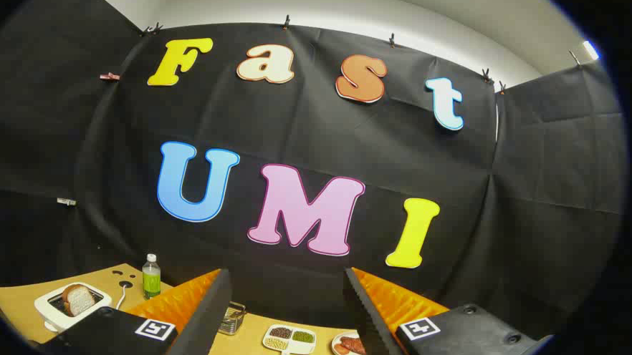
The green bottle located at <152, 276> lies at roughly 20.5 in from the camera.
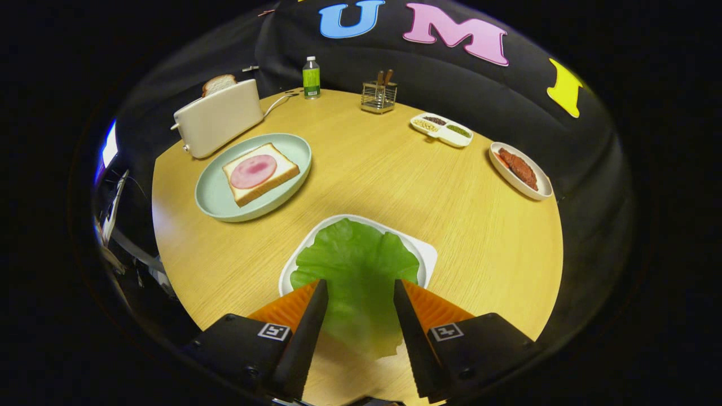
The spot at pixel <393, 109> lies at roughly 19.3 in from the camera.
